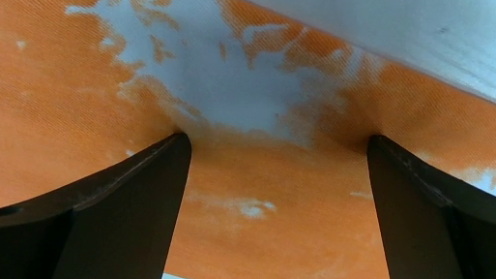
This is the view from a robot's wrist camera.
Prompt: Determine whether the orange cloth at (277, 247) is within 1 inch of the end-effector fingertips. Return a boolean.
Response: false

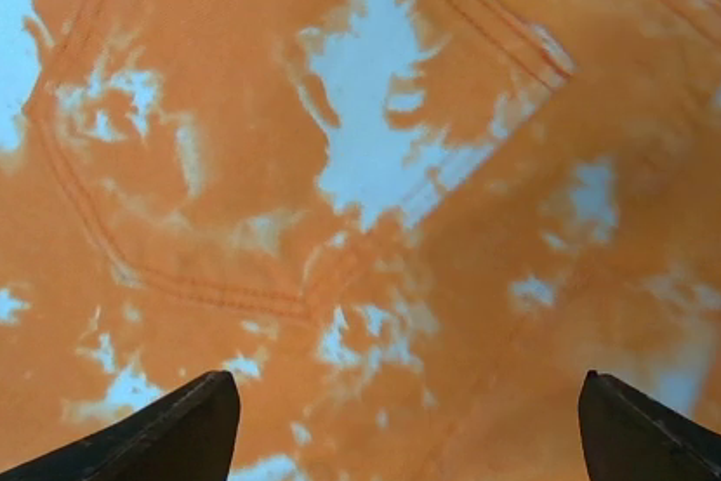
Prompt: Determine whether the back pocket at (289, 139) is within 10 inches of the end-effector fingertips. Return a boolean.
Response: true

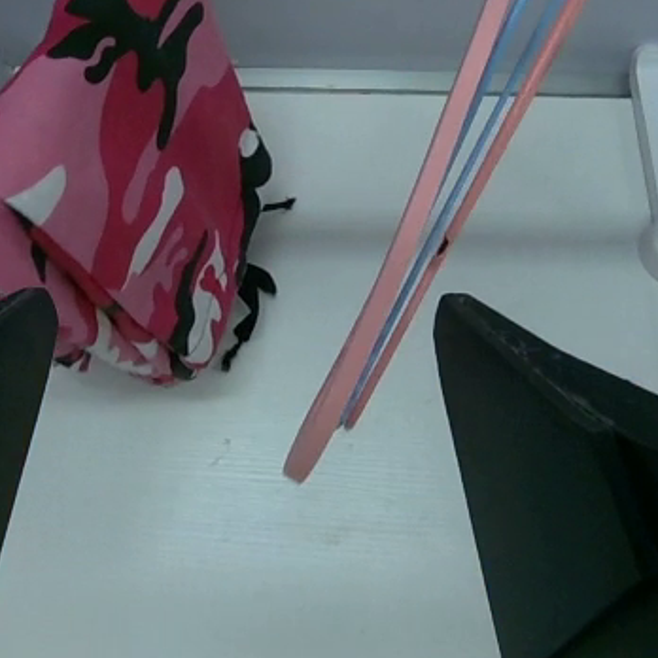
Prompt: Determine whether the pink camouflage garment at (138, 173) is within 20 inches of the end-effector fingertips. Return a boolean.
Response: true

